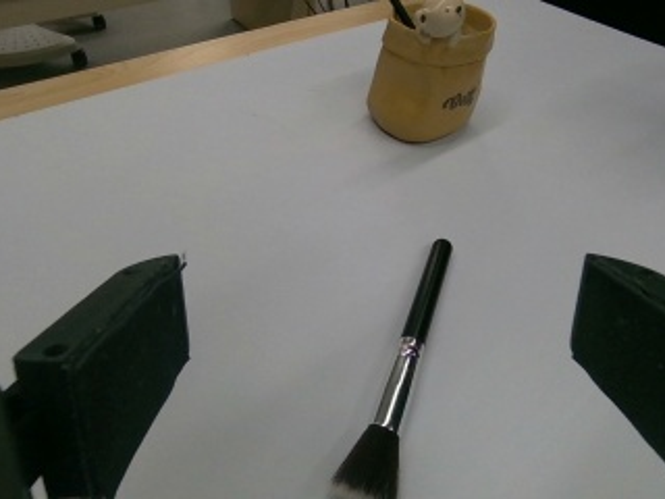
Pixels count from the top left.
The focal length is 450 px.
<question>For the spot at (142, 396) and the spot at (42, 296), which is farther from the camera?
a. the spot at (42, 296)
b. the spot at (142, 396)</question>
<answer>a. the spot at (42, 296)</answer>
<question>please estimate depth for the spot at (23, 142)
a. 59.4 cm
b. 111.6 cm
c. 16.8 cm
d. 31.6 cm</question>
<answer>d. 31.6 cm</answer>
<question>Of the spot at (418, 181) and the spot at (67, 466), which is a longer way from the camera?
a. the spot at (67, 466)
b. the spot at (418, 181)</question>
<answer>b. the spot at (418, 181)</answer>
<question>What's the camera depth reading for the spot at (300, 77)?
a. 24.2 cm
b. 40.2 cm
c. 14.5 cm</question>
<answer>b. 40.2 cm</answer>
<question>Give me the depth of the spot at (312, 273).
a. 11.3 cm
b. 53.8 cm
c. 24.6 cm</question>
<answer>c. 24.6 cm</answer>
